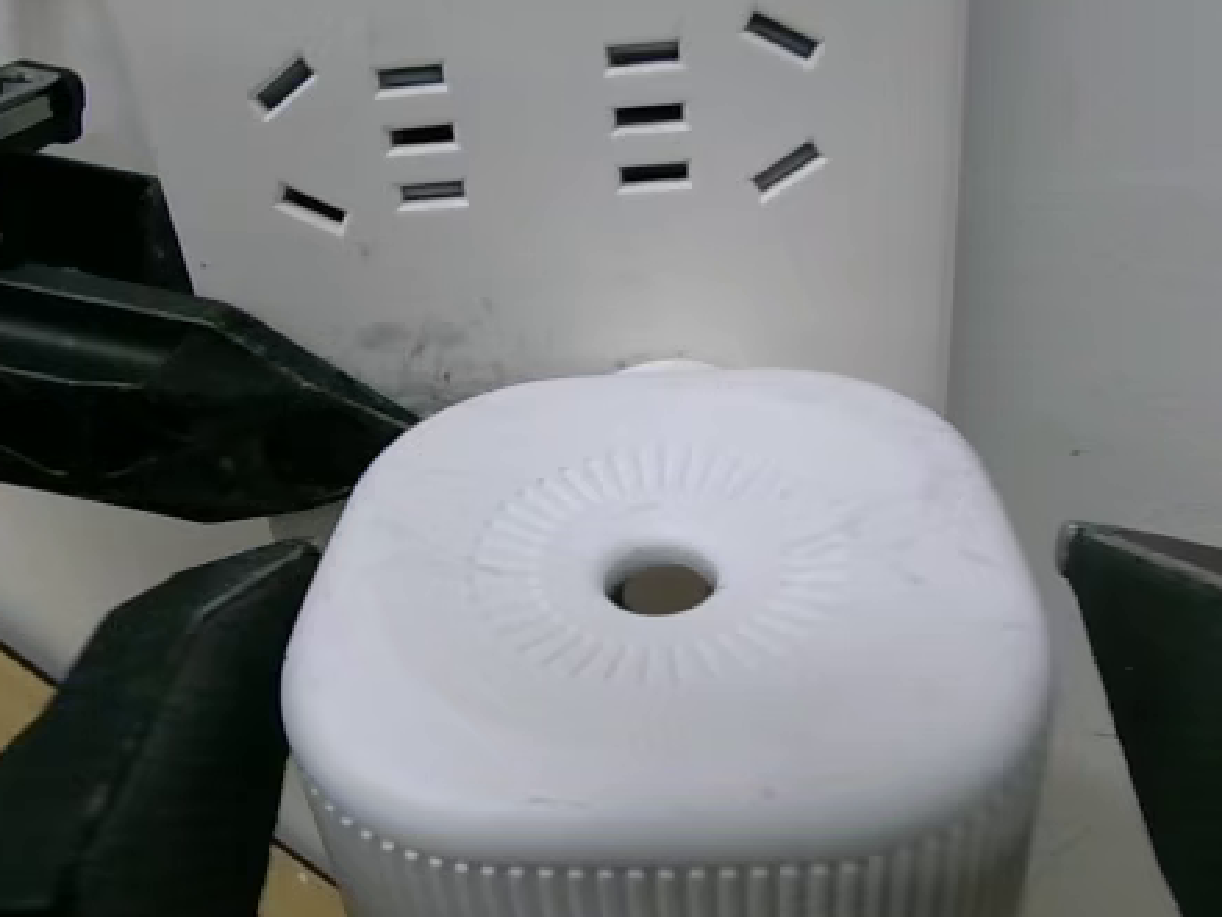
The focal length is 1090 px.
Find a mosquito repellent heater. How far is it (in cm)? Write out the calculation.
Position in the image: (659, 704)
Endpoints: (290, 741), (1048, 741)
Size in the image = 1048 - 290 = 758 px
Real size ~ 5.2 cm
Distance from the camera = focal length * real size / size in the image = 1090 * 5.2 / 758 = 7.5 cm
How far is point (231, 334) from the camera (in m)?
0.120
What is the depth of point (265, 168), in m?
0.116
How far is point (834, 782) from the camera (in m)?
0.067
